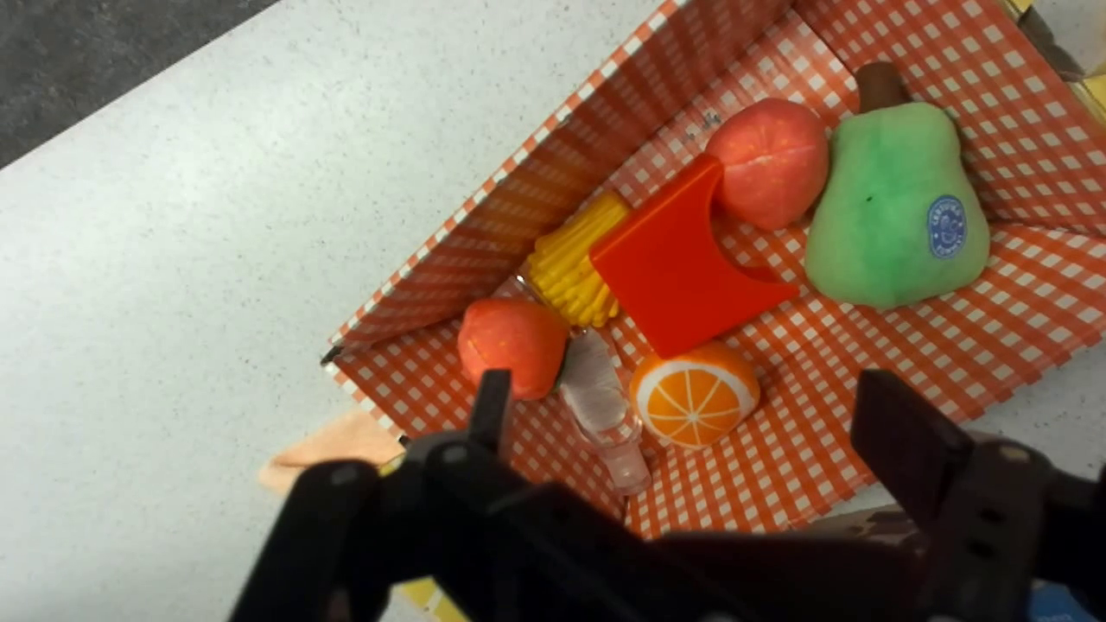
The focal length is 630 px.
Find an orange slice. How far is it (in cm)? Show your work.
Pixel: (693, 390)
Edge pixels: (635, 409), (758, 383)
Apparent size = √((758 - 635)² + (409 - 383)²) = 126 px
True size ≈ 5.8 cm
Depth = focal length × true size / apparent size = 630 × 5.8 / 126 = 29.0 cm
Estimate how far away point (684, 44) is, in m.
0.23
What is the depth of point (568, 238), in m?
0.30
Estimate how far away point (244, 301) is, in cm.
37.6
